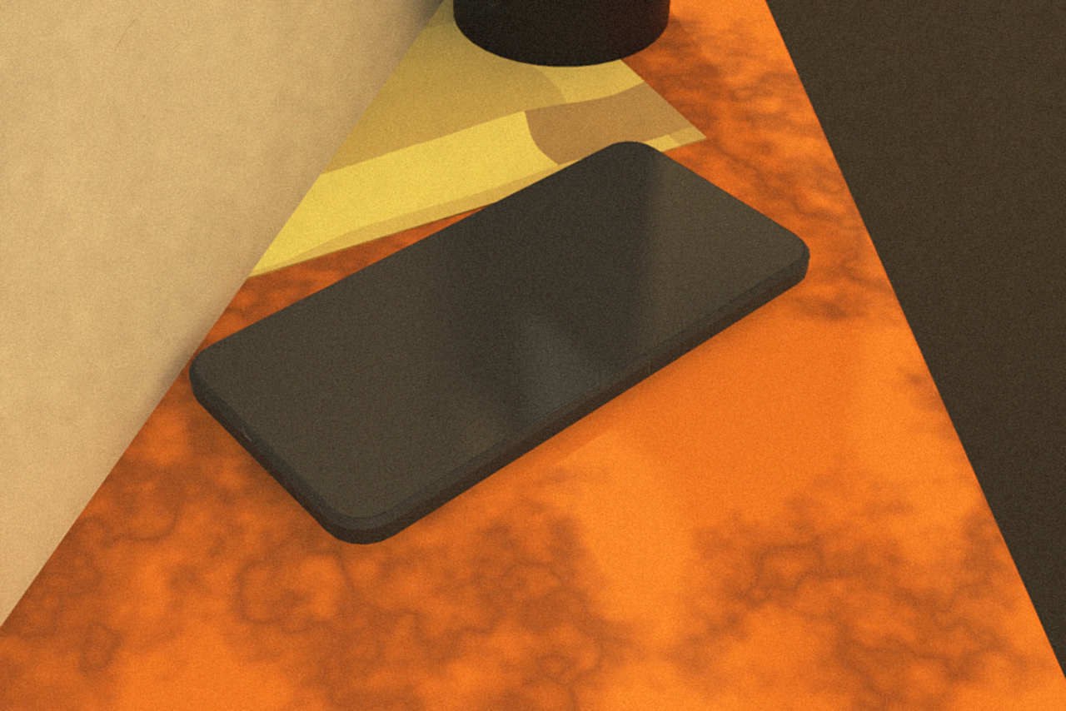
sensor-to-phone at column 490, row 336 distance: 35.8 centimeters
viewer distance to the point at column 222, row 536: 32.0 centimeters
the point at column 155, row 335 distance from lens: 34.2 centimeters
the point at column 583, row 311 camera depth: 36.5 centimeters
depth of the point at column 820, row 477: 33.5 centimeters
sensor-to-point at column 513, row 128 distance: 44.3 centimeters
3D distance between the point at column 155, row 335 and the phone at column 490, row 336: 8.2 centimeters
